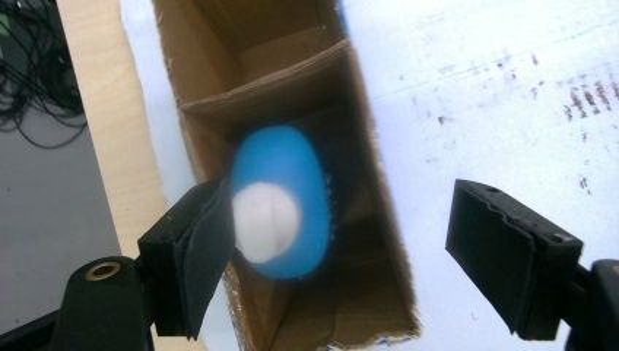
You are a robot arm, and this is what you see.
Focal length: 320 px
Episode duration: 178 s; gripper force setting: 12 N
**Question:** Is the point at x=15, y=217 set back farther from the camera than the point at x=600, y=158? Yes or no?
**Answer:** Yes.

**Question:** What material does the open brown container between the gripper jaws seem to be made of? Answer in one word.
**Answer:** Cardboard

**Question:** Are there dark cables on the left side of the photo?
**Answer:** Yes, a tangle of dark cables is visible at the upper left.

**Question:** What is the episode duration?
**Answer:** 178 s

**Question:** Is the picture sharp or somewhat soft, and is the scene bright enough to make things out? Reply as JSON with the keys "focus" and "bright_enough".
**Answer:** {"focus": "somewhat soft", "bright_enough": true}

